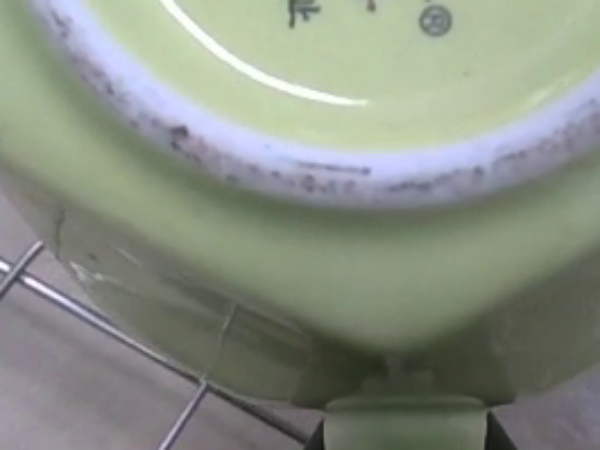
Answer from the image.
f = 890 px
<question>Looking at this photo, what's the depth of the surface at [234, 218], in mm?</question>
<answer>68 mm</answer>
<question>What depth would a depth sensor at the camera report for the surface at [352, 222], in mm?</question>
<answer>68 mm</answer>
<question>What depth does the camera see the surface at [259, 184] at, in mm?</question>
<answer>66 mm</answer>
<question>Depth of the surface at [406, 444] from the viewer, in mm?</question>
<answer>89 mm</answer>
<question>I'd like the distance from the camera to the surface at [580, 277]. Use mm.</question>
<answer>70 mm</answer>
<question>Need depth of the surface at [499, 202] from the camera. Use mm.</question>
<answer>67 mm</answer>
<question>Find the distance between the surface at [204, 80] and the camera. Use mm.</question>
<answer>68 mm</answer>
